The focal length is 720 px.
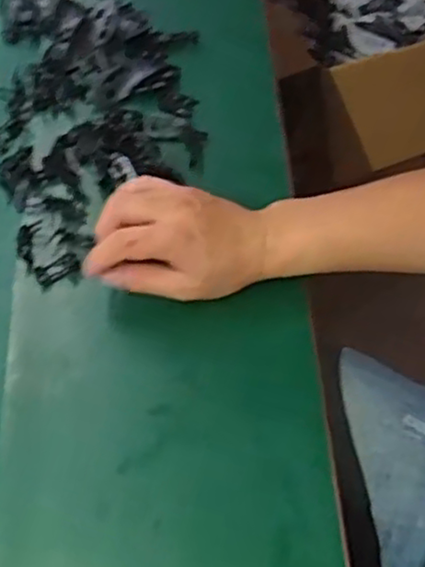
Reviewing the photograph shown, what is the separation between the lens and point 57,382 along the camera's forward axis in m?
0.570

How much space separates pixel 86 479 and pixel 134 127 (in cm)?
34.5

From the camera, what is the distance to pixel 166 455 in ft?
1.753

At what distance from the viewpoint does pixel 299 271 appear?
1.909ft

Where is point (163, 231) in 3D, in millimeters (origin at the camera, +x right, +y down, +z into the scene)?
(-38, -39, 546)

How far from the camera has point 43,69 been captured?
74.8 centimetres

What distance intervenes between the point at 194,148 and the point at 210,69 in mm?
106

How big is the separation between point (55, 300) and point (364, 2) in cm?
95.7

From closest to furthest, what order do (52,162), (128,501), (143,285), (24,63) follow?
(128,501), (143,285), (52,162), (24,63)

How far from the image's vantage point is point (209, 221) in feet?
1.826

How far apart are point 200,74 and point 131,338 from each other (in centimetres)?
30.3

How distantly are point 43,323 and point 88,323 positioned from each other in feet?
0.125

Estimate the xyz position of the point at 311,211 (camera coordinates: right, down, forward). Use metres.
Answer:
(0.078, -0.056, 0.570)

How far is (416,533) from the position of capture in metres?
0.552

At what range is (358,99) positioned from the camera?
113.5cm

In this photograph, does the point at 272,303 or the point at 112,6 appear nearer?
the point at 272,303

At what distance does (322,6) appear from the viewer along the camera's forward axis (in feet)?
4.154

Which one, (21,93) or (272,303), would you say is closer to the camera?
(272,303)

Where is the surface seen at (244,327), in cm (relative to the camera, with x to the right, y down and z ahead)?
(2.6, 3.6, 58.8)

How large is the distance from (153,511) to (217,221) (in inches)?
8.73

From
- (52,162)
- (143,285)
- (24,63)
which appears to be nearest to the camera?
(143,285)

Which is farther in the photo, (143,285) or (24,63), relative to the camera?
(24,63)

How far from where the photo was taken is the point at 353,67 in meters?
1.097
